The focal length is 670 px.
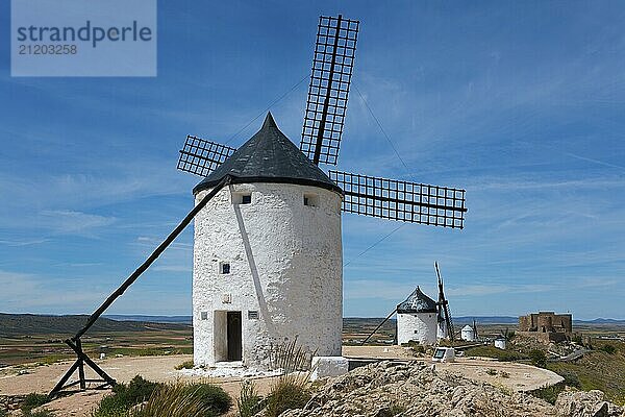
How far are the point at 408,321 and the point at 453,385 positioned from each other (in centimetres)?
2911

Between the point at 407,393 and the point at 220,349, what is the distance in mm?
8937

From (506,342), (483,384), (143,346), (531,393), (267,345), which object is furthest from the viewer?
(143,346)

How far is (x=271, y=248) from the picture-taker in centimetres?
1811

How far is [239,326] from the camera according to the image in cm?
1995

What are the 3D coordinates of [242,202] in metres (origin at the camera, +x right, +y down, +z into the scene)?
(-1.95, -0.16, 18.53)

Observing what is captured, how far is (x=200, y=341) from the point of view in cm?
1878

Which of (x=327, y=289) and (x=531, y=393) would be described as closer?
(x=531, y=393)

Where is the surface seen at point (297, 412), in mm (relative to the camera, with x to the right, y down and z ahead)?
(-239, 3226, 10570)

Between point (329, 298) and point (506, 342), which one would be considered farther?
point (506, 342)

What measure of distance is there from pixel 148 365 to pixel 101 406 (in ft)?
28.0

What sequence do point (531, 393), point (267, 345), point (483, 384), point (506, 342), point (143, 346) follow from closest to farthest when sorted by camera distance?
point (483, 384) < point (531, 393) < point (267, 345) < point (506, 342) < point (143, 346)

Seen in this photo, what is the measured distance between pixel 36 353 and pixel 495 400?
147 feet

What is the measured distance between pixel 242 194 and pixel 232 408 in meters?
7.29

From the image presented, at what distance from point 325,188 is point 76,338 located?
7739 mm

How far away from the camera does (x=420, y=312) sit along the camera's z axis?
129 feet

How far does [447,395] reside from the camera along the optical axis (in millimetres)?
10297

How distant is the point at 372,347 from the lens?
106 feet

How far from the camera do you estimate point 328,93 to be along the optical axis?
23.8 m

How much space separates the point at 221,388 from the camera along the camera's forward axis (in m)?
14.1

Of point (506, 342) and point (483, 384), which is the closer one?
point (483, 384)

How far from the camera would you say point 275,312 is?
18016 mm

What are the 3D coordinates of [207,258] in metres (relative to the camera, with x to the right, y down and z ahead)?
(-2.93, 1.38, 18.67)
